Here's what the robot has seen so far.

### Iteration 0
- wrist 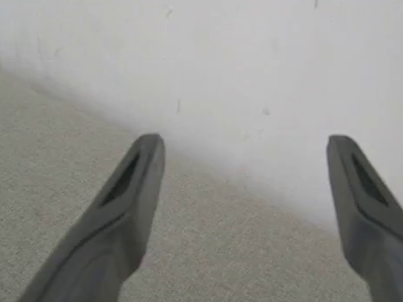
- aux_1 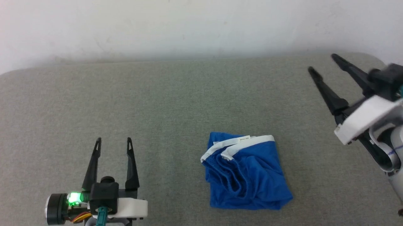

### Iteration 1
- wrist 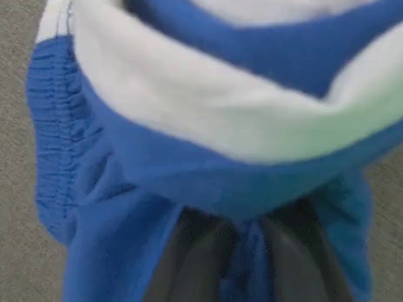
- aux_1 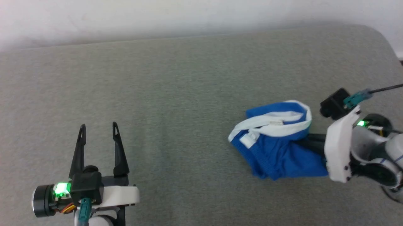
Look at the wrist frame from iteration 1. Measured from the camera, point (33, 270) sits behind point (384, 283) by 5 cm.
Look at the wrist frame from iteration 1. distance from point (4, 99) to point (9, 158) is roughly 3 cm
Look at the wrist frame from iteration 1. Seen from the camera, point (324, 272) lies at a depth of 7 cm.
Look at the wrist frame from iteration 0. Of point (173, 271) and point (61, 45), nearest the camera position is point (173, 271).
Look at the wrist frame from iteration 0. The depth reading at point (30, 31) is 61 cm.
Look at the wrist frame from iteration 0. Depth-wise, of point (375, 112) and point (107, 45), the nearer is point (375, 112).
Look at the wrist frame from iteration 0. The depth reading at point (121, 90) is 59 cm.
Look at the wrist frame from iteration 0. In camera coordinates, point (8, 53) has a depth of 66 cm.
